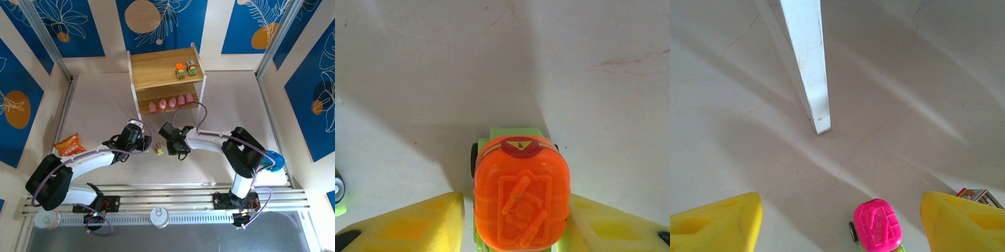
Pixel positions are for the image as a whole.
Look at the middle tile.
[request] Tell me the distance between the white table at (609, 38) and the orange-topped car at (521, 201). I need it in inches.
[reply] 2.5 in
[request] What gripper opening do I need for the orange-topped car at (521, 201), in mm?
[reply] 24 mm
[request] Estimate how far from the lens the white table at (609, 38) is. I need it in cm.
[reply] 8.6 cm
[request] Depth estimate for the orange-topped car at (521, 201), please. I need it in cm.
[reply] 6.2 cm
